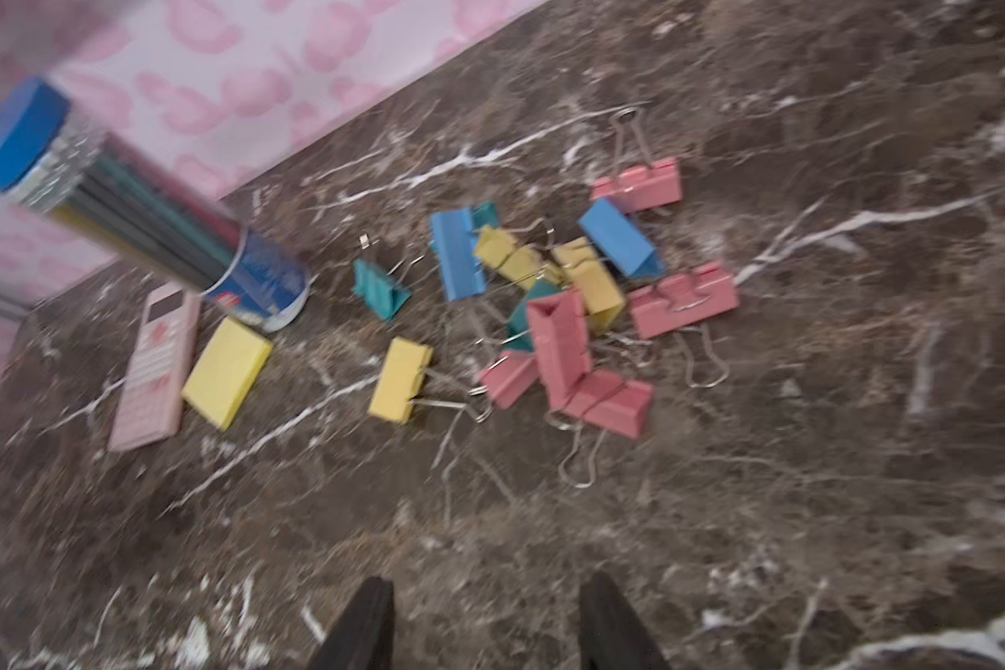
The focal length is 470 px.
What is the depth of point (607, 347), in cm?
27.4
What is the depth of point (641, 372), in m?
0.260
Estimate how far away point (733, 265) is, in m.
0.259
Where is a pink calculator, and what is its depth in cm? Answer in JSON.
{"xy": [146, 420], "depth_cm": 42.6}
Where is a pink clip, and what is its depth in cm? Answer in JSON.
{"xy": [694, 295], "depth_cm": 24.8}
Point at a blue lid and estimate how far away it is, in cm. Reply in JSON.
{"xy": [17, 136], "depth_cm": 24.5}
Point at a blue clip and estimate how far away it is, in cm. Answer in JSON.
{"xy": [606, 226], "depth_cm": 27.6}
